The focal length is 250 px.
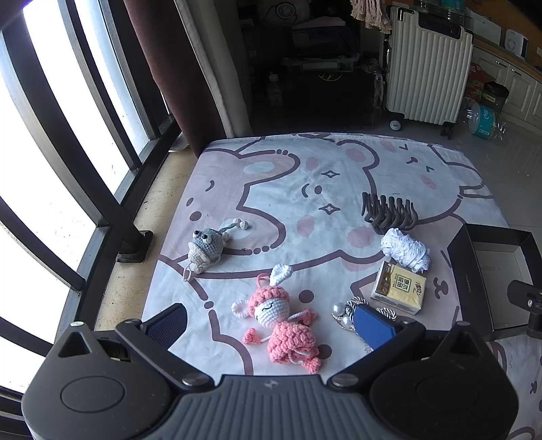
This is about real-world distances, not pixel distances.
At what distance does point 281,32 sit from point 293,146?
2.014 feet

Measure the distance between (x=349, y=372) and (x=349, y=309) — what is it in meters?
0.26

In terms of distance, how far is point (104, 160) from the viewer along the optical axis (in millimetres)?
426

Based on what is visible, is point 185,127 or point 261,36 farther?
point 261,36

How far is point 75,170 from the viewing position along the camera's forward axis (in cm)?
31.1

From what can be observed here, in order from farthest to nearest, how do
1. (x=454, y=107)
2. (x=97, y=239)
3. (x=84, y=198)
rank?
(x=454, y=107), (x=97, y=239), (x=84, y=198)

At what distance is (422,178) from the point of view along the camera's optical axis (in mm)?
470

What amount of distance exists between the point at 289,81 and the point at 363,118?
319mm

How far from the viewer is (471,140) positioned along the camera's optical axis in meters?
0.84

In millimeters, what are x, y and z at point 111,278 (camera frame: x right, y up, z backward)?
(-352, -70, -479)

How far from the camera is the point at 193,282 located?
0.39 m

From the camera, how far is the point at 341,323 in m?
0.31

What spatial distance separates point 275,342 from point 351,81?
87.2cm

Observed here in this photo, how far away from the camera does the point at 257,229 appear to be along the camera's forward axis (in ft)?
1.42

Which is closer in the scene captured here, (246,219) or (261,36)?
(246,219)

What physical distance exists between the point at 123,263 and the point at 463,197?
77.1cm

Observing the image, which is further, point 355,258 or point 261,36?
point 261,36

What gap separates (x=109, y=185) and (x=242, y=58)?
633 mm

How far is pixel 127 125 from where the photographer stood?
493 millimetres

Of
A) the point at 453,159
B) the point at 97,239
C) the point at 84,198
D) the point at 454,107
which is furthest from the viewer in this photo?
the point at 454,107

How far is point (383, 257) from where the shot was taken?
1.223ft

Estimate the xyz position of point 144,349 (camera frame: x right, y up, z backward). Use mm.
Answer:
(-41, -33, -70)

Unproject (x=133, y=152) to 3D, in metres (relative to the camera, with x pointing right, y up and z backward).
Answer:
(-0.307, 0.215, -0.481)
